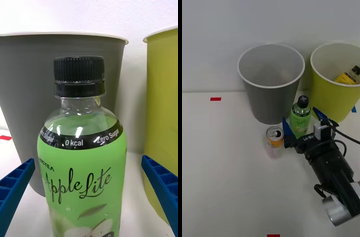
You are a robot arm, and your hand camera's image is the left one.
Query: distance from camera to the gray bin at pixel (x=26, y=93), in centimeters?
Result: Maybe 14.4 centimeters.
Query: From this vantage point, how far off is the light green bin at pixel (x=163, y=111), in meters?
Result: 0.152 meters, roughly.
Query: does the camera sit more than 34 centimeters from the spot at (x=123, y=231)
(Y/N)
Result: N
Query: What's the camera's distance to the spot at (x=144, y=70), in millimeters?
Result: Roughly 267 millimeters.
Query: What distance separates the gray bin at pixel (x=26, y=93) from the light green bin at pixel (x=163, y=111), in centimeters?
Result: Approximately 14.2 centimeters.
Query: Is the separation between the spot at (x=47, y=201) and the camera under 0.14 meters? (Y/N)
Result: Y
